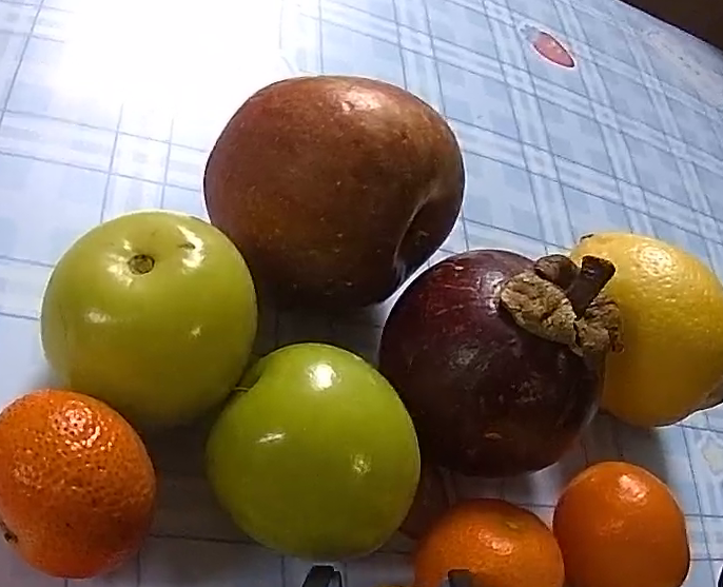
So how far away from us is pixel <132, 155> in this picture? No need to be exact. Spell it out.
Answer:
twenty-one centimetres
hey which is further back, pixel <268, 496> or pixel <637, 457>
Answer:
pixel <637, 457>
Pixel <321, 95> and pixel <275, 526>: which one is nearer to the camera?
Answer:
pixel <275, 526>
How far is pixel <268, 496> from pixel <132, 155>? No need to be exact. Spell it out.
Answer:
eleven centimetres
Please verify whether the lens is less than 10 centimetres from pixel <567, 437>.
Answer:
no
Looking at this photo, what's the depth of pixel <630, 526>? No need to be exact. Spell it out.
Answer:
eighteen centimetres
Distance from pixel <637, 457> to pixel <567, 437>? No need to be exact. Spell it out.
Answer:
seven centimetres
